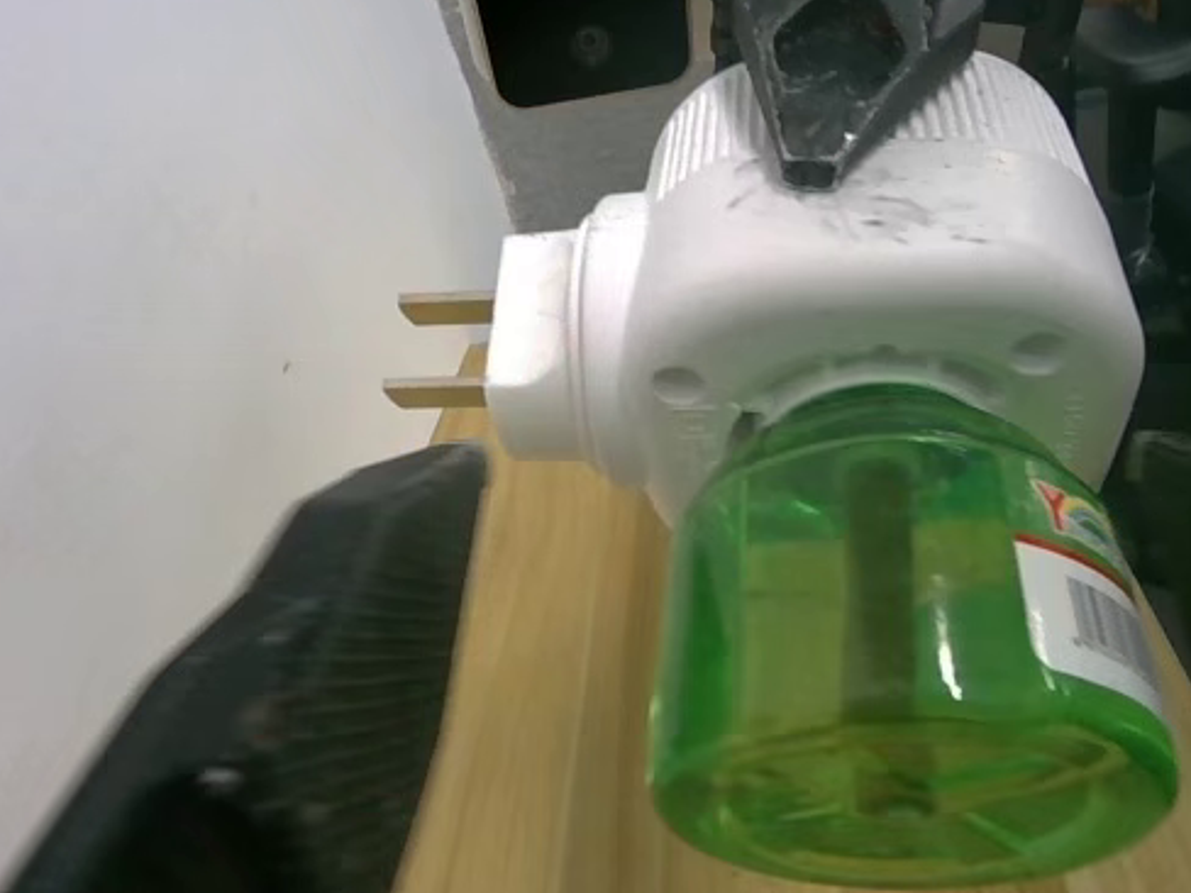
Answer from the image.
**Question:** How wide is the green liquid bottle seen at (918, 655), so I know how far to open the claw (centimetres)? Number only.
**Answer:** 3.8

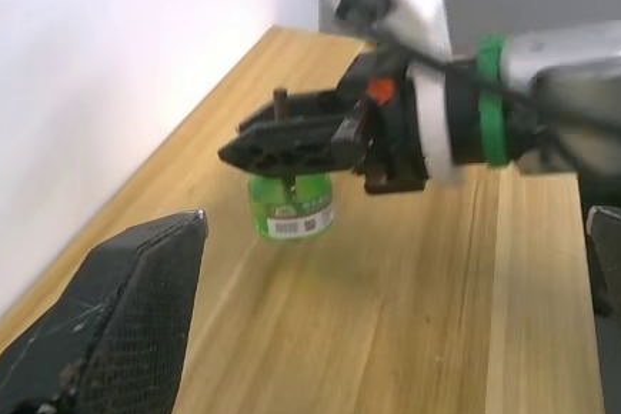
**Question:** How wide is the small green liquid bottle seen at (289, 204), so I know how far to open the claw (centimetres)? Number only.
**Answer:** 4.0

